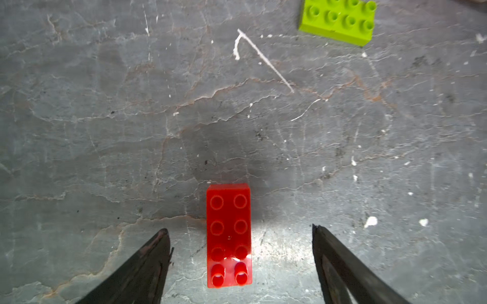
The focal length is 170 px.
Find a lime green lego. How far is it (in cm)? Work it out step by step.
Pixel: (338, 19)
Endpoints: (300, 13), (374, 25)
Apparent span = sqrt((374 - 300)^2 + (25 - 13)^2) = 75 px
Actual span ≈ 6.5 cm
Depth = focal length * actual span / apparent span = 170 * 6.5 / 75 = 14.7 cm
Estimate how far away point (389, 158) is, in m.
0.155
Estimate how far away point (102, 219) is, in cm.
13.2
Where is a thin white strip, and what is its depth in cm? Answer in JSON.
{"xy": [263, 57], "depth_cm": 14.9}
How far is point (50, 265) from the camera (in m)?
0.127
